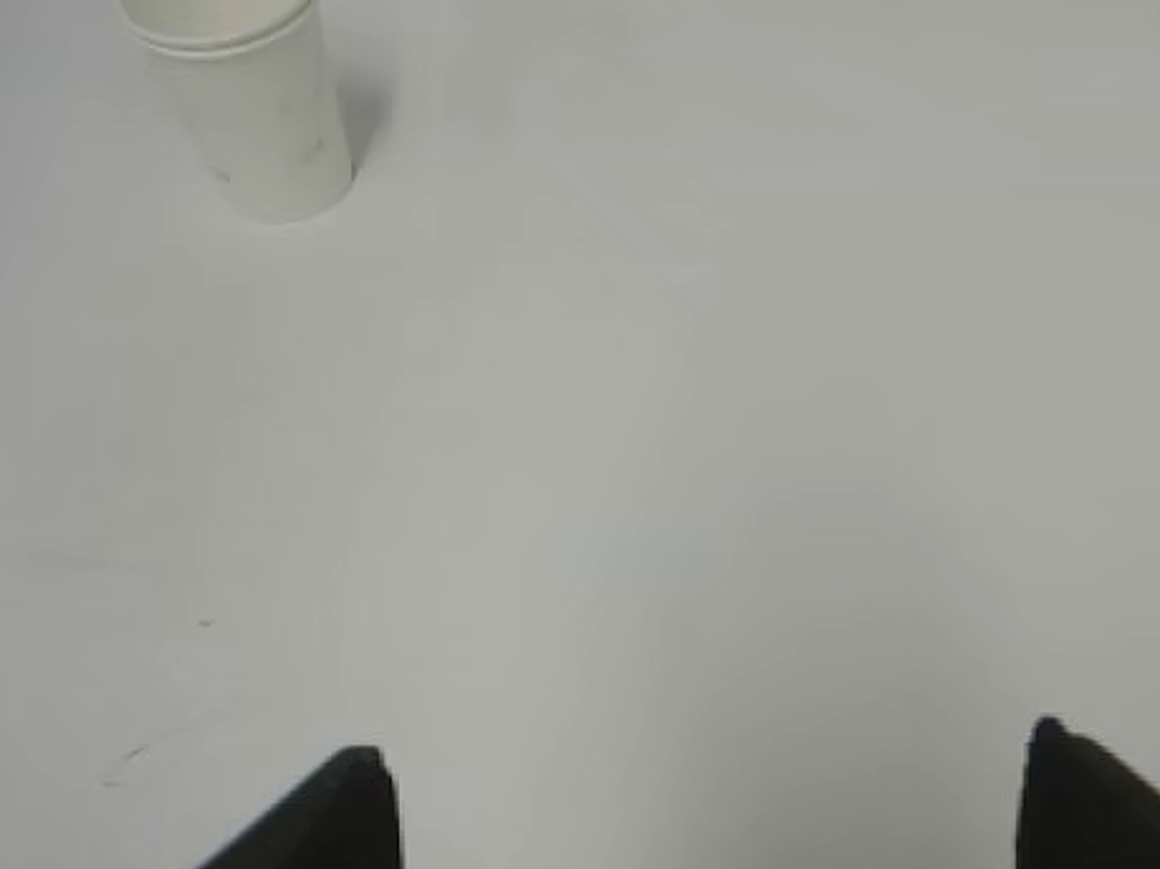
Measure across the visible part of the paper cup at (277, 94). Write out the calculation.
Physical span ≈ 5.9 cm
Edge pixels: (180, 117), (335, 81)
Span in pixels = √((335 - 180)² + (117 - 81)²) = 159 px
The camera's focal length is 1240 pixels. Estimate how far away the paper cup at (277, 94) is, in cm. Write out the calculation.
Depth = focal length · physical span / span in pixels = 1240 · 5.9 / 159 = 46.0 cm
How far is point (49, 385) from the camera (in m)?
0.454
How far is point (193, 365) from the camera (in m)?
0.460
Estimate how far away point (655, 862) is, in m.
0.347
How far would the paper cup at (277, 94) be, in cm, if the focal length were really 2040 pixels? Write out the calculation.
Depth = focal length · physical span / span in pixels = 2040 · 5.9 / 159 = 75.7 cm
